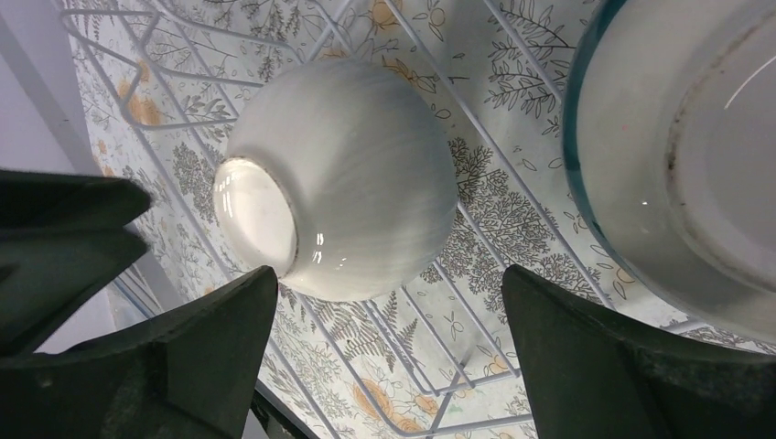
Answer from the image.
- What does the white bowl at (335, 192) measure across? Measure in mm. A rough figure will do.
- 100 millimetres
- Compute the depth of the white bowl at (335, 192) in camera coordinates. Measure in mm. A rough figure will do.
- 145 millimetres
